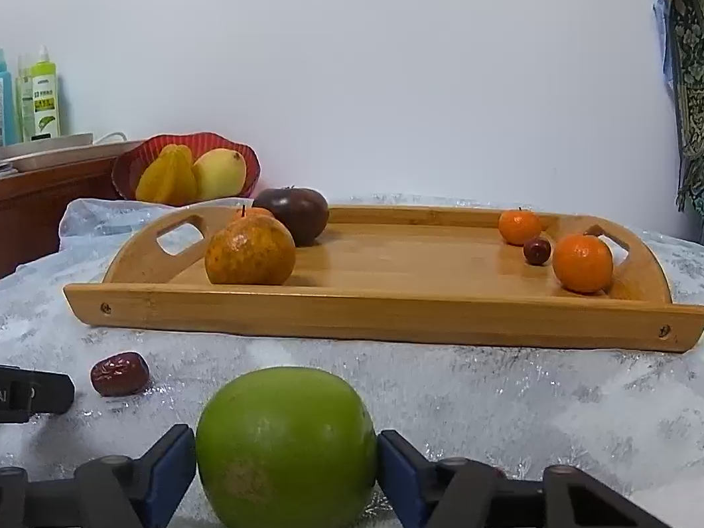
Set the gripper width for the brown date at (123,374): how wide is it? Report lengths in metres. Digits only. 0.020
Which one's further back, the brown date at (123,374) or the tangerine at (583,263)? tangerine
